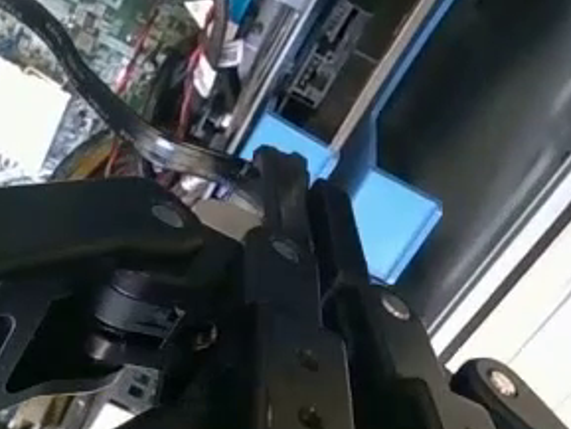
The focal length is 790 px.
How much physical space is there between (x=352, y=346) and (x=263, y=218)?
27 millimetres

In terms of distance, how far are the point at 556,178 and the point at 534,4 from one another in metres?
0.09

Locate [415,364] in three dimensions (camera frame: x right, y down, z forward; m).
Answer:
(0.018, 0.021, 0.111)

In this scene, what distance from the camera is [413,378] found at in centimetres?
10.5

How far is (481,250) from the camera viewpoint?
0.20m

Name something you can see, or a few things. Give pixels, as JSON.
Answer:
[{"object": "flat black disk wire", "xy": [62, 40]}]

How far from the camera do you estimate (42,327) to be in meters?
0.10

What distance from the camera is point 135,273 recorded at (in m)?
0.10

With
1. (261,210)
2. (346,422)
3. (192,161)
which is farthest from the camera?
(192,161)

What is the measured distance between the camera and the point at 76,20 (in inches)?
12.54

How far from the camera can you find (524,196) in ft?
0.64

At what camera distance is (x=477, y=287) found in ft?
0.63

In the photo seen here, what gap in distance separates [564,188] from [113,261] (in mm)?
115

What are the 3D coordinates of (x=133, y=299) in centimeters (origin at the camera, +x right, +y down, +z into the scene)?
(-2.1, 1.2, 10.7)

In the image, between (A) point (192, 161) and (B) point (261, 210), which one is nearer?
(B) point (261, 210)

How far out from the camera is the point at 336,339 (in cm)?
10.2

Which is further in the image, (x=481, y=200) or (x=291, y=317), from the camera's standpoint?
(x=481, y=200)

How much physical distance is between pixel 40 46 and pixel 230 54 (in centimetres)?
10.8
